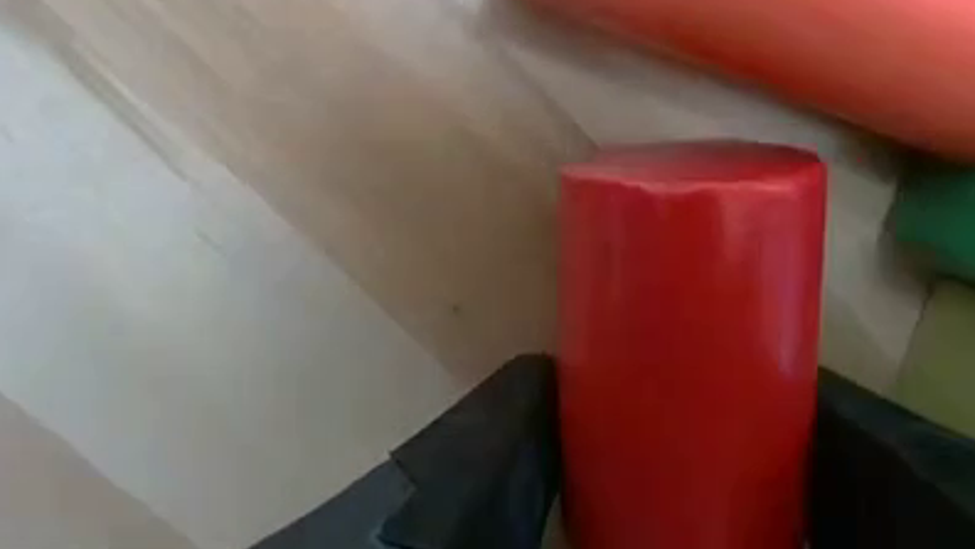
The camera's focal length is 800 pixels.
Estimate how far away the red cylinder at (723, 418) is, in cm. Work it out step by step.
Physical size: about 2.8 cm
Edge pixels: (559, 416), (812, 420)
Size in pixels = sqrt((812 - 559)^2 + (420 - 416)^2) = 253 px
Depth = focal length * physical size / size in pixels = 800 * 2.8 / 253 = 8.9 cm
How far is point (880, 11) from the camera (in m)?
0.075
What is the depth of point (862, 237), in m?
0.110
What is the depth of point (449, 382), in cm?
10.9
